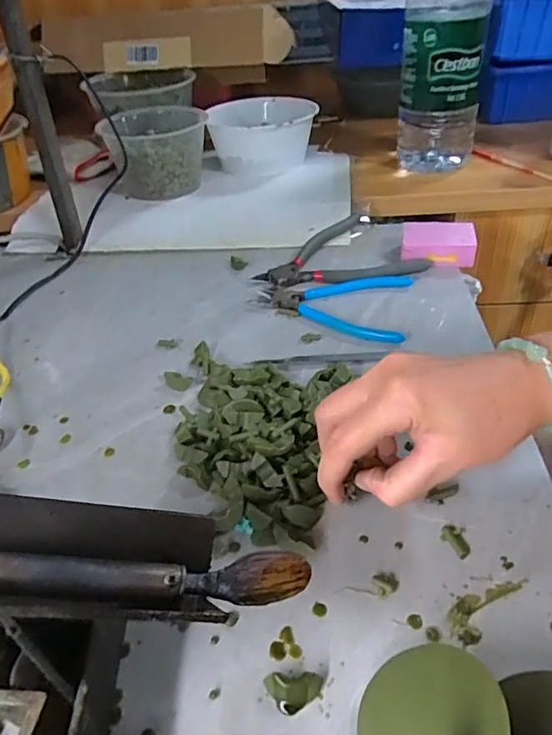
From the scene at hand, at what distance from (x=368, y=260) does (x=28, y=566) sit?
1.492 feet

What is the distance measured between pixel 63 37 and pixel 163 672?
1.012 m

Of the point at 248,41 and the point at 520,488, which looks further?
the point at 248,41

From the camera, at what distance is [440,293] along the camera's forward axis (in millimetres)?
504

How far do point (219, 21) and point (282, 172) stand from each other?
0.359 metres

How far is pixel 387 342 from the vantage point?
1.467 ft

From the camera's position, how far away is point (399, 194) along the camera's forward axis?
2.267 feet

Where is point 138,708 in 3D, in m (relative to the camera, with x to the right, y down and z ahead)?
(-0.065, 0.162, 0.250)

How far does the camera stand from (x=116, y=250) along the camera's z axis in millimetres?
643

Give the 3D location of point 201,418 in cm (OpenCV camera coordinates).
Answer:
(-5.5, 3.8, 38.7)

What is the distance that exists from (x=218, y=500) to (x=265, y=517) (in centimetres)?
4.3

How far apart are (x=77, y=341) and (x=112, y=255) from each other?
6.99 inches

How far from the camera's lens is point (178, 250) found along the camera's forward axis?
62.7 centimetres

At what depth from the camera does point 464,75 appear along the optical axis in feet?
2.148

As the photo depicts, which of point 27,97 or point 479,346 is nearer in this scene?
point 479,346

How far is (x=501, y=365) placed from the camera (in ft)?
0.939

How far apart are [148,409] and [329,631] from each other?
0.217m

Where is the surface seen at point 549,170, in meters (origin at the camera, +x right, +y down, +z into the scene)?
(0.366, -0.263, 0.705)

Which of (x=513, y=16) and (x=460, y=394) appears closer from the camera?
(x=460, y=394)

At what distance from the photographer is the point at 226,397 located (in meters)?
0.410

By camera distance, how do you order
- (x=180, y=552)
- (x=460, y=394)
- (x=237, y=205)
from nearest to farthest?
(x=180, y=552) < (x=460, y=394) < (x=237, y=205)

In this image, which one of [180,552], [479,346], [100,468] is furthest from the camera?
[479,346]

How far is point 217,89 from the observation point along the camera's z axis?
93.2 cm
